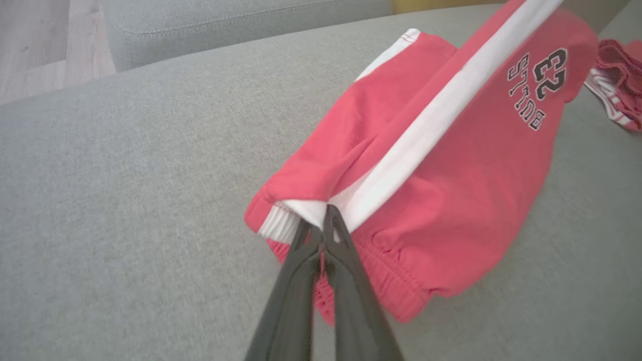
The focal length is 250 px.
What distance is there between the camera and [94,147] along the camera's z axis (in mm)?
205

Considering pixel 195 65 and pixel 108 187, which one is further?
pixel 195 65

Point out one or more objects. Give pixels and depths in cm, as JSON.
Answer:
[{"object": "number", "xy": [542, 85], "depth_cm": 20.2}]

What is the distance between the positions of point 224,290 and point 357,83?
213 mm

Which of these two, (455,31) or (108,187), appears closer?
(108,187)

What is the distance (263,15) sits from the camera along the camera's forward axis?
416mm

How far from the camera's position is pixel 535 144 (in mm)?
218

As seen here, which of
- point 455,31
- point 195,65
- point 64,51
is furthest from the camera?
point 64,51

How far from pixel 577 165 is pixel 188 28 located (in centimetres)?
54.7

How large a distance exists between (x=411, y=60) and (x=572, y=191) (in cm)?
20.5

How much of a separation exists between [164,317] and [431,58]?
13.50 inches

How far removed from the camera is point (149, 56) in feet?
1.250

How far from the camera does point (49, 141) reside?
8.21 inches

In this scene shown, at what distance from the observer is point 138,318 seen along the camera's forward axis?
14.6 centimetres

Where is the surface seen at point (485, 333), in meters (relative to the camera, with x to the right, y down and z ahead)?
(0.113, 0.097, 0.163)

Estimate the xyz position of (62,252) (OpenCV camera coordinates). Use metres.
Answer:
(-0.178, 0.042, 0.161)

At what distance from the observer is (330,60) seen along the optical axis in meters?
0.282

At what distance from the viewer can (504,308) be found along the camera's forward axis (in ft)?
0.560
